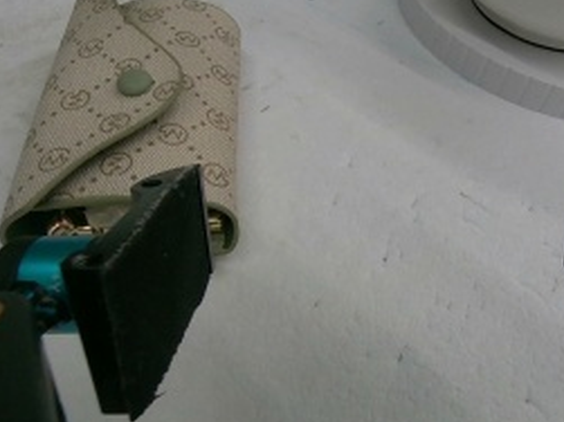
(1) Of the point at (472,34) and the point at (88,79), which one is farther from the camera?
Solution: the point at (472,34)
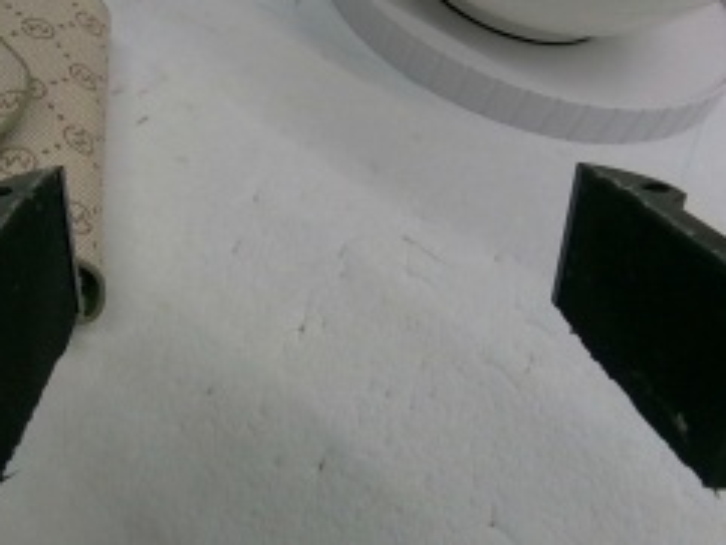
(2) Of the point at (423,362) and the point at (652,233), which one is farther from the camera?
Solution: the point at (423,362)
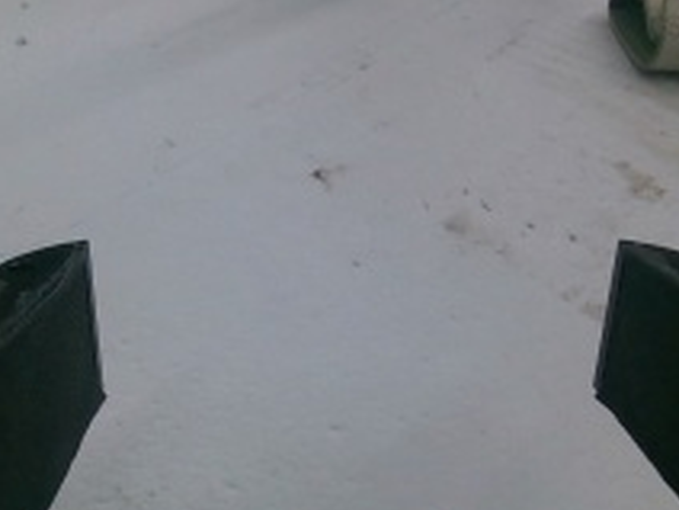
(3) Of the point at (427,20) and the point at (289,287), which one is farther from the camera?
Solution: the point at (427,20)
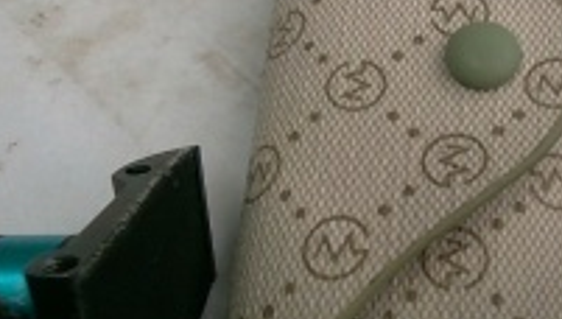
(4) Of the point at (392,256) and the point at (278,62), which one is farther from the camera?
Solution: the point at (278,62)
